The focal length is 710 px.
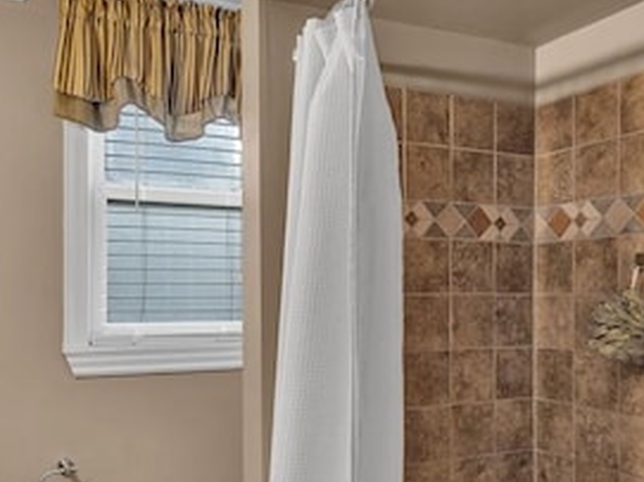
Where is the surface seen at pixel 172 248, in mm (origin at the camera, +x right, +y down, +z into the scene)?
(-508, 29, 2401)

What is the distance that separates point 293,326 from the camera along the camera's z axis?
4.69 ft

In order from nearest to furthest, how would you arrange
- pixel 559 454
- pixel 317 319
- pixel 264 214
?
pixel 317 319 < pixel 264 214 < pixel 559 454

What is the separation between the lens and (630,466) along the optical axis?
6.15 ft

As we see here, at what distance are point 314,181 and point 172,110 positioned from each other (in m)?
1.04

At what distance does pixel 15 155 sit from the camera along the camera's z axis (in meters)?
2.20

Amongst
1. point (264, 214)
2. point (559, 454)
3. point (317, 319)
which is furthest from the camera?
point (559, 454)

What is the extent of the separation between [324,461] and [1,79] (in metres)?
1.58

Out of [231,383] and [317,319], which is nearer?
[317,319]

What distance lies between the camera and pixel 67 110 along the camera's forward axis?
2.19 meters

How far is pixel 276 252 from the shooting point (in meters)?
1.77

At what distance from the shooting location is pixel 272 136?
5.86 feet

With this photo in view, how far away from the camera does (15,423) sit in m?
2.13

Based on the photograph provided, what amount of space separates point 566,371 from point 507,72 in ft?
2.99

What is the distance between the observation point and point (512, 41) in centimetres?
222

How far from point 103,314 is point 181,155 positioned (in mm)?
594

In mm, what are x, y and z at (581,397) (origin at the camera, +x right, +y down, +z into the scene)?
(738, 452, 2026)

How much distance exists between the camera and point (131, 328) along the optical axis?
2314 millimetres

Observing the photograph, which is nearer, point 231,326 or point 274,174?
point 274,174

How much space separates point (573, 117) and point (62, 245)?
1.59 m

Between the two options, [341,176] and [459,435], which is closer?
[341,176]

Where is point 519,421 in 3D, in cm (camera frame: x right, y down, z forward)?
(59, 55, 213)

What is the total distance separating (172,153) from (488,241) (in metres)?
1.08
